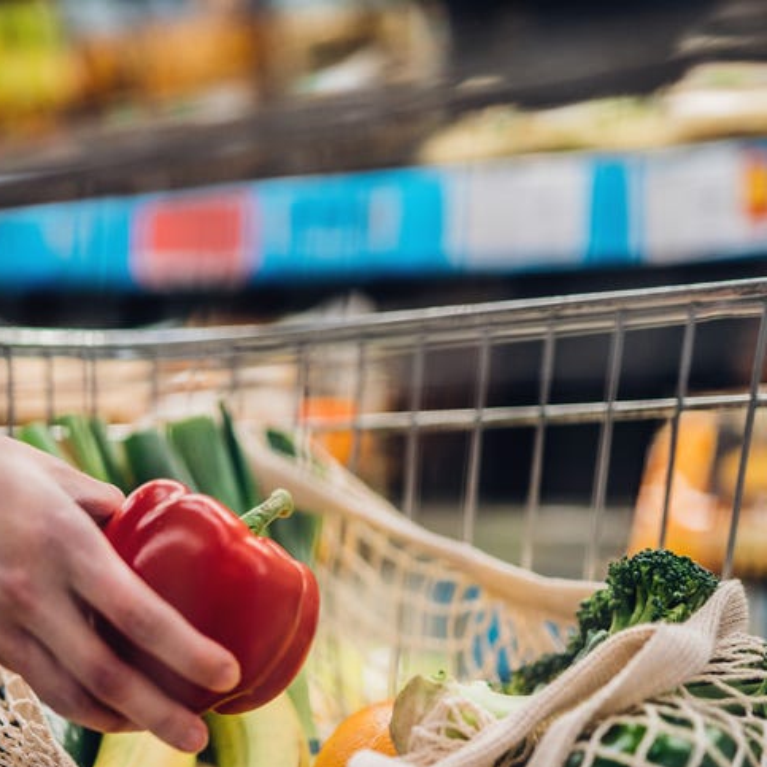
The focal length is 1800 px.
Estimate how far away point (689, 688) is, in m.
0.612
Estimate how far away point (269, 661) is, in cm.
61.6
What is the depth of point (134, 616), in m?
0.547
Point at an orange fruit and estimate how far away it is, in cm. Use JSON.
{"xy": [342, 755], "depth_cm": 69.2}
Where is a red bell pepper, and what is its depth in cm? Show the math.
Position in the image: (219, 588)
Endpoints: (148, 481), (286, 685)
Size in pixels = sqrt((286 - 148)^2 + (685 - 481)^2) = 246 px
Real size ≈ 8.4 cm
Distance = focal length * real size / size in pixels = 1800 * 8.4 / 246 = 61.5 cm
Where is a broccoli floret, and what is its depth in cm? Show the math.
Position in the image: (624, 608)
Endpoints: (507, 685), (696, 562)
Size in pixels = sqrt((696 - 507)^2 + (685 - 562)^2) = 225 px
Real size ≈ 8.3 cm
Distance = focal length * real size / size in pixels = 1800 * 8.3 / 225 = 66.4 cm
